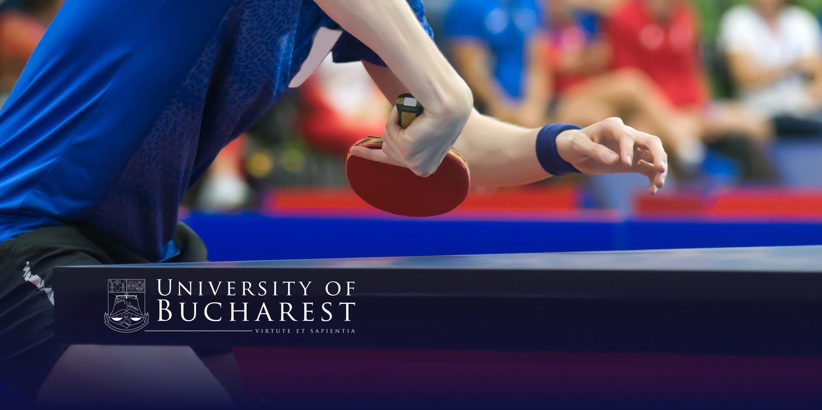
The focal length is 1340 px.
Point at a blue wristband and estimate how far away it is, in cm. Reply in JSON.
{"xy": [551, 152], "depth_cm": 176.2}
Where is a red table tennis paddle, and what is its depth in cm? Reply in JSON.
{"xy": [404, 180], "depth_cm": 166.2}
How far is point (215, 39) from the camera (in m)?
1.58
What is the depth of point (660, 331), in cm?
134.8
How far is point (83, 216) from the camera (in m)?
1.60
